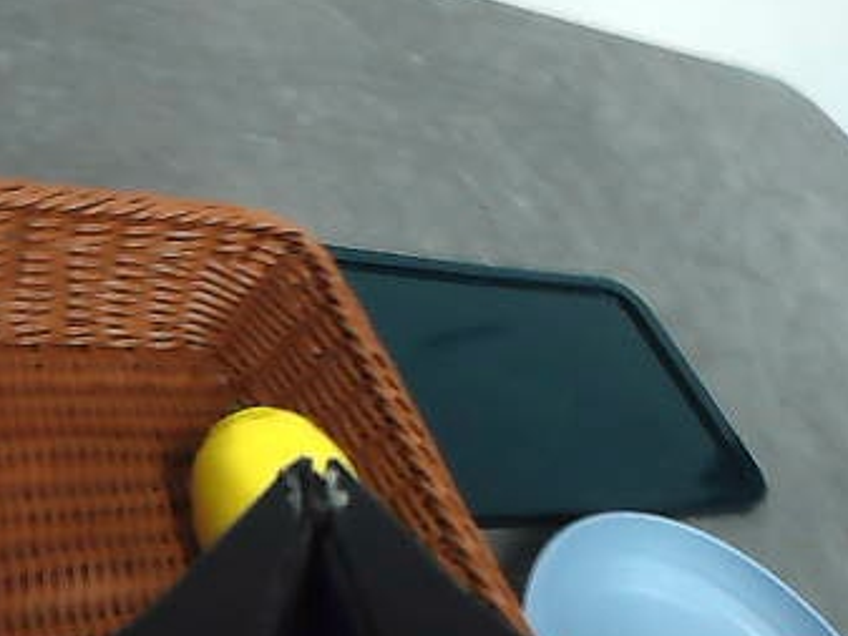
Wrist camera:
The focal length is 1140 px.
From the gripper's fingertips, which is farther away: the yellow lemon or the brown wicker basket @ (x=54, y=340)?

The brown wicker basket.

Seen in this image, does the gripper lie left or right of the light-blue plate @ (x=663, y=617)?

Left.

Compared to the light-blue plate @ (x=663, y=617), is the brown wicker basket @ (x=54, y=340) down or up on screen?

Up.

